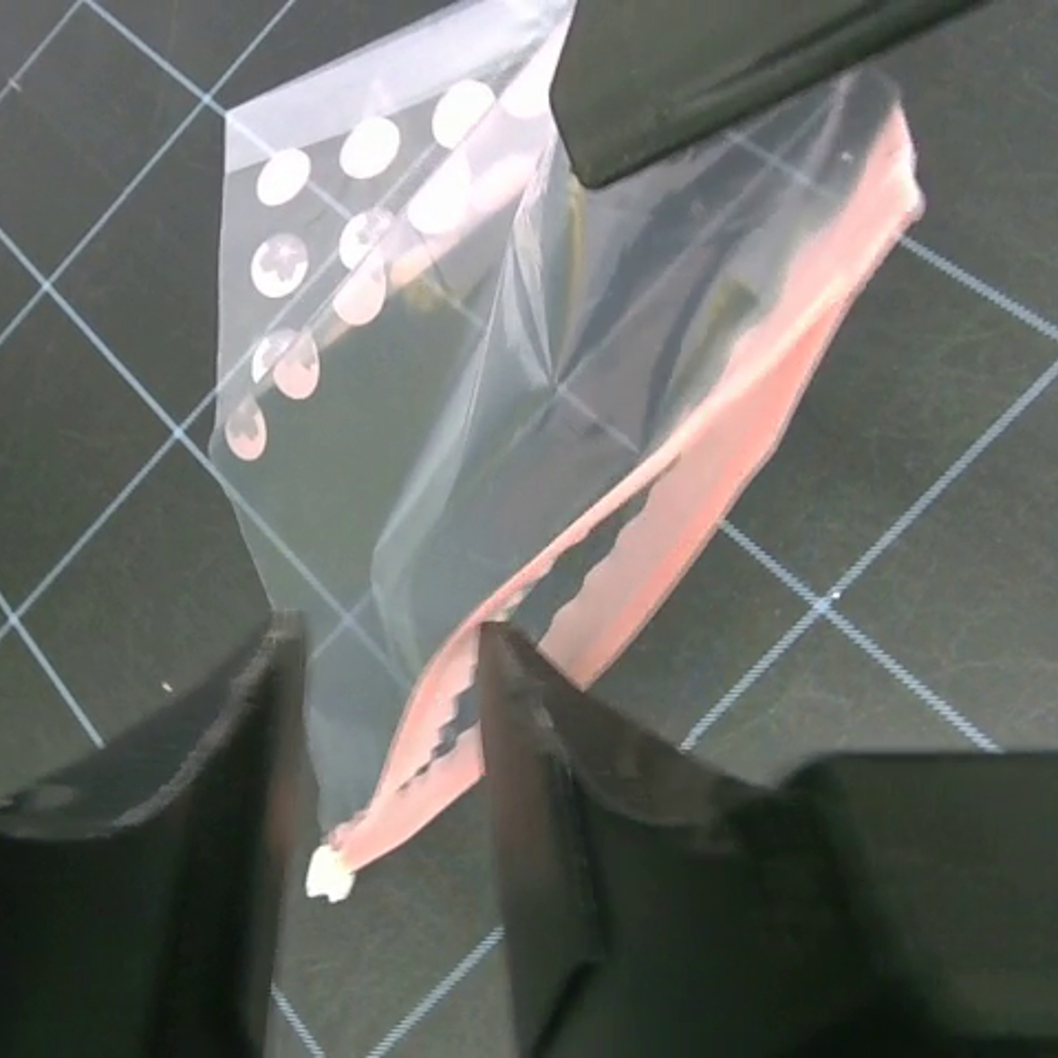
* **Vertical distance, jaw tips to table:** 14.1 cm
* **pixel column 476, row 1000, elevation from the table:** 0.0 cm
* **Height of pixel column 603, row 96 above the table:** 20.0 cm
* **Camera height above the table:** 28.1 cm
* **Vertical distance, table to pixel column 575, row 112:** 19.8 cm
